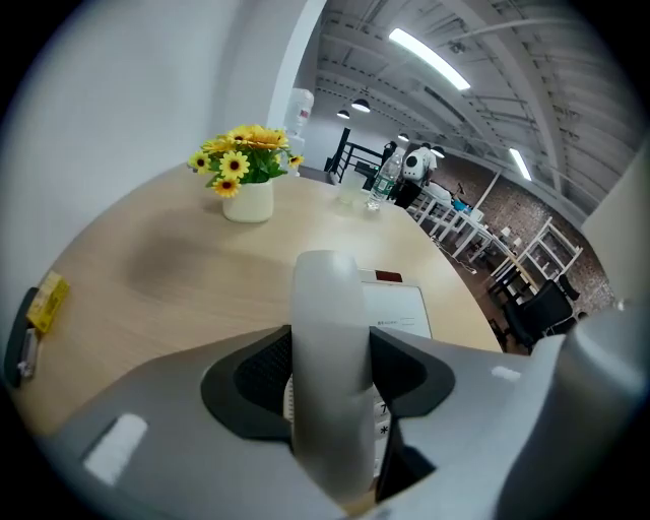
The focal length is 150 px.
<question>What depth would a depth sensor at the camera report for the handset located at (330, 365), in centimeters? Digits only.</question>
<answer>7.2</answer>
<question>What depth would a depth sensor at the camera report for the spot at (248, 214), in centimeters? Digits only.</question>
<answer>26.4</answer>
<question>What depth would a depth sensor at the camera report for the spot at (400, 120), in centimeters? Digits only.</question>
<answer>367.6</answer>
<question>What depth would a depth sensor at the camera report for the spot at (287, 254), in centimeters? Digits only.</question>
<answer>25.0</answer>
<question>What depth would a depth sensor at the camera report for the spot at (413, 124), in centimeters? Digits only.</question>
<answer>359.8</answer>
